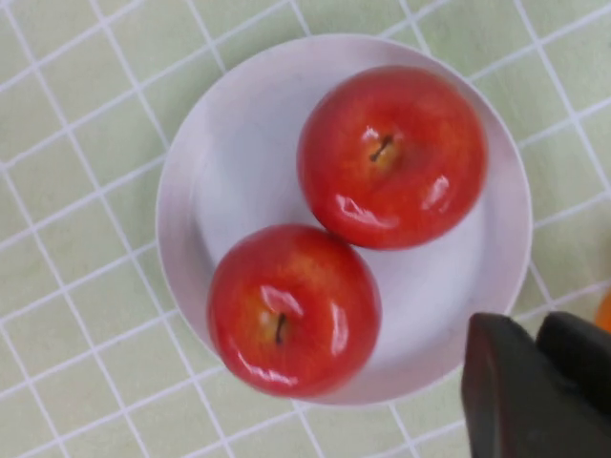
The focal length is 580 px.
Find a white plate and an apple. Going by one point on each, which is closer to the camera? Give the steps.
White plate: pixel (230, 174), depth ≈ 31.7 cm
Apple: pixel (393, 150), depth ≈ 22.7 cm
Comparison: 22.7 < 31.7
Answer: apple
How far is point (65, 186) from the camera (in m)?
0.34
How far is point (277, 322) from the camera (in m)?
0.24
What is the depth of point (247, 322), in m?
0.25
